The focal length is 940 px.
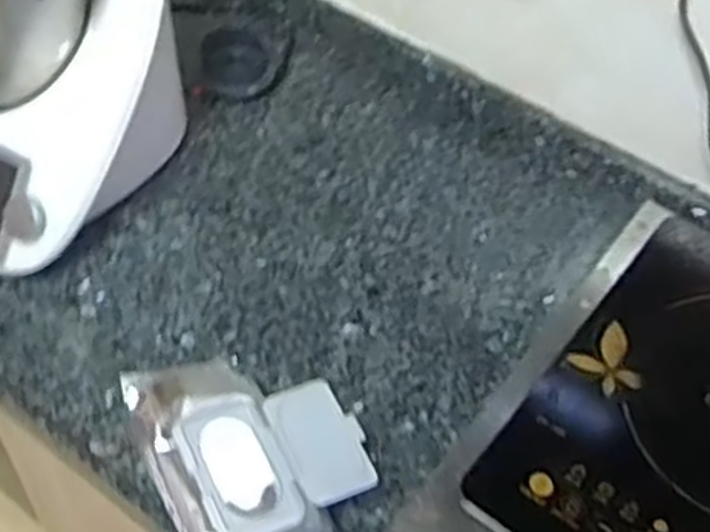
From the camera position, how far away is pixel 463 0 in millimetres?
981

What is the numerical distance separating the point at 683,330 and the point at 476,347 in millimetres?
195

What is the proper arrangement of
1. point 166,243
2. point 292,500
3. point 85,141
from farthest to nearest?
1. point 166,243
2. point 85,141
3. point 292,500

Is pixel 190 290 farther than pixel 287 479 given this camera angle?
Yes

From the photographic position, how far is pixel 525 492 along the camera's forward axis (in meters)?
0.69

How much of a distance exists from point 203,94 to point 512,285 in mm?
406

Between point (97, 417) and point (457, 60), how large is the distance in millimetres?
533

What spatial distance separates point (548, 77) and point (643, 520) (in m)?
0.47

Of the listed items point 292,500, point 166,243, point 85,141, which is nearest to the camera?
point 292,500

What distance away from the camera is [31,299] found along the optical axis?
2.934 feet

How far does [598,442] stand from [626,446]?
2.1cm

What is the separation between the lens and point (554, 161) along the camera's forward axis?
40.91 inches

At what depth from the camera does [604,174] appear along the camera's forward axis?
40.22 inches

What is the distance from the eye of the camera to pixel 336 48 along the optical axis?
44.20 inches

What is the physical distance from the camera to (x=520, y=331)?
92.0 centimetres

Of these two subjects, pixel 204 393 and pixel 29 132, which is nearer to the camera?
pixel 204 393

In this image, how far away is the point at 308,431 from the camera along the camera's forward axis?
76.5 cm

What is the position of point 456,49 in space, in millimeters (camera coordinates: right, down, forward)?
(103, -226, 1034)

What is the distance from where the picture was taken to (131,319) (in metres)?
0.89

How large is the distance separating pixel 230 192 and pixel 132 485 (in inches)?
13.33

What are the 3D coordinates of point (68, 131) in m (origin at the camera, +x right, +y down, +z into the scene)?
(-0.264, -0.124, 0.851)

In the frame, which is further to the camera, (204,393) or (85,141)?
(85,141)

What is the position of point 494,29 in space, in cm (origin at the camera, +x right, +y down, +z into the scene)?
(13.5, -23.3, 98.3)
